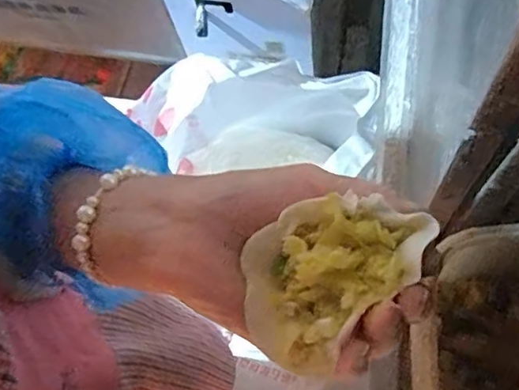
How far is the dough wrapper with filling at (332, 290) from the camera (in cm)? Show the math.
Endpoints: (417, 211), (276, 364)
True size ≈ 9.1 cm
Apparent size = √((417 - 276)² + (364 - 211)²) = 208 px
Focal length ≈ 560 px
Distance = focal length × true size / apparent size = 560 × 9.1 / 208 = 24.5 cm
